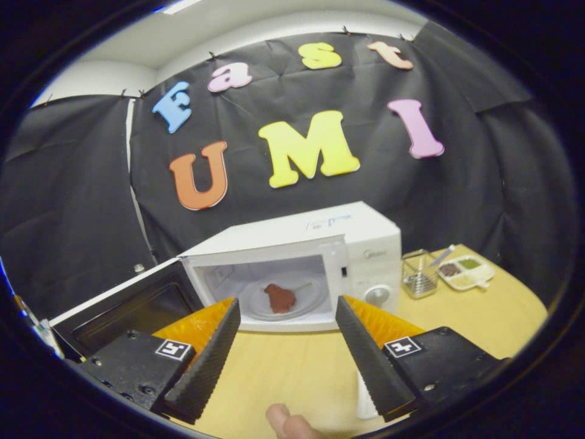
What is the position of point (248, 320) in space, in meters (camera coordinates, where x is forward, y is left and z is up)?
(0.402, 0.101, -0.274)

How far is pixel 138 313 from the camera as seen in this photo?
22.1cm

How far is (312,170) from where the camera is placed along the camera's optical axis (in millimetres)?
722

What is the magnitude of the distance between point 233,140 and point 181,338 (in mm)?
839

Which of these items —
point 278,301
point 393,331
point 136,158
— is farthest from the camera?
point 136,158

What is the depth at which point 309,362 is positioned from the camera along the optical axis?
0.281m

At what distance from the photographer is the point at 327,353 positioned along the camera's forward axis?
29.8 cm

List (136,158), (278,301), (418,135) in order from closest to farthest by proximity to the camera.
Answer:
1. (278,301)
2. (418,135)
3. (136,158)

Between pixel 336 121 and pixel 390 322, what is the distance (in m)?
0.781

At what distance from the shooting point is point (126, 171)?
0.708m

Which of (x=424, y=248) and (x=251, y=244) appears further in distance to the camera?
(x=424, y=248)

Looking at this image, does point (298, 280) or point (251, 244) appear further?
point (298, 280)

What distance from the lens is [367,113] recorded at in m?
0.635

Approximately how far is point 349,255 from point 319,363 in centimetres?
25.0

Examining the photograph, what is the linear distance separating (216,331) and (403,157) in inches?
31.19

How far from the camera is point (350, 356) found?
274 mm

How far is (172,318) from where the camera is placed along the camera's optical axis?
29.1 cm

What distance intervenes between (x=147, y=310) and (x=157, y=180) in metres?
0.762

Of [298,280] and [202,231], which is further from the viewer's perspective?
[202,231]

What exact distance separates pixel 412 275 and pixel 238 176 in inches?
28.65

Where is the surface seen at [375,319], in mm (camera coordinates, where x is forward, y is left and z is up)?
(100, -53, -70)

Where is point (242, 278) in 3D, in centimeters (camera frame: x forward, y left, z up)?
(58.5, 16.0, -21.7)

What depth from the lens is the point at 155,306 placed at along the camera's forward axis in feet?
0.867
